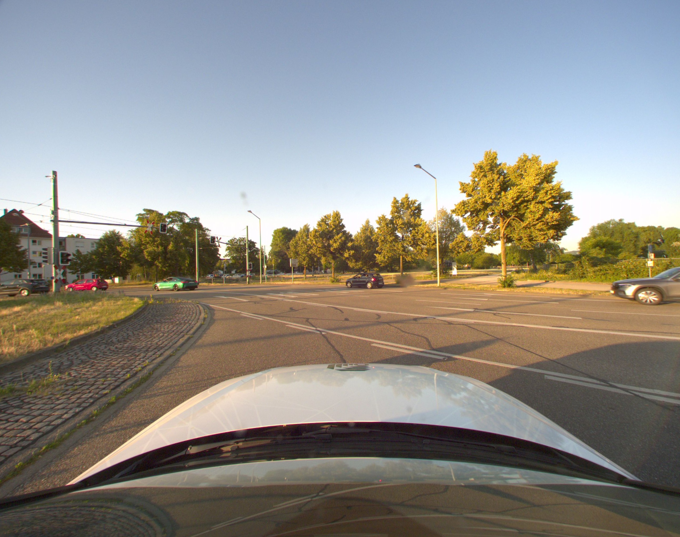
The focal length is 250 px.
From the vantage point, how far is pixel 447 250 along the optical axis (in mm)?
32731

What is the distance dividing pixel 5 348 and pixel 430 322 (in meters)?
9.13

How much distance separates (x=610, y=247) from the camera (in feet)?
192

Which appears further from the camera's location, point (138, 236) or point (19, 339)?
point (138, 236)

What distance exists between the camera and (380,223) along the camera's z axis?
25646 millimetres

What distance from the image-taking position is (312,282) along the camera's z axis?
120ft

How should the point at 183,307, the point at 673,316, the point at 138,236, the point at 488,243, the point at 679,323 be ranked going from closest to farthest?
the point at 679,323, the point at 673,316, the point at 183,307, the point at 488,243, the point at 138,236

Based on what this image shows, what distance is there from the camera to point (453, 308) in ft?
33.0

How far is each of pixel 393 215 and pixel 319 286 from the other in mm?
10942

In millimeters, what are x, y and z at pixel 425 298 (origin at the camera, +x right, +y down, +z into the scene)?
(4386, 1679, 13779)

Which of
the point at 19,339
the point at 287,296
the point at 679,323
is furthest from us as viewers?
the point at 287,296

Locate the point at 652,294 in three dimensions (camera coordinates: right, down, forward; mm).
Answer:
(12845, 1110, 10619)

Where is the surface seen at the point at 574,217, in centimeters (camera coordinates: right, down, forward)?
(1568, -332, 1733)

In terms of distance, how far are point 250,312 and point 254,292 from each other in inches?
448

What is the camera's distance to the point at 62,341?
5078mm

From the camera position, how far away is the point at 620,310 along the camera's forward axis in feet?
30.0

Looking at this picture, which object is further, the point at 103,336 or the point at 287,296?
the point at 287,296

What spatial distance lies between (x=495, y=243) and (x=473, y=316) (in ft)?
48.9

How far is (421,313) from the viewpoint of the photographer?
8.97 metres

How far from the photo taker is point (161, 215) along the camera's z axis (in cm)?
4431

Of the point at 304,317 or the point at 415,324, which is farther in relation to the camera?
the point at 304,317

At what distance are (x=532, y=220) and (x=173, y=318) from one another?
1933cm

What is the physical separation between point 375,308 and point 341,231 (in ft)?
81.1
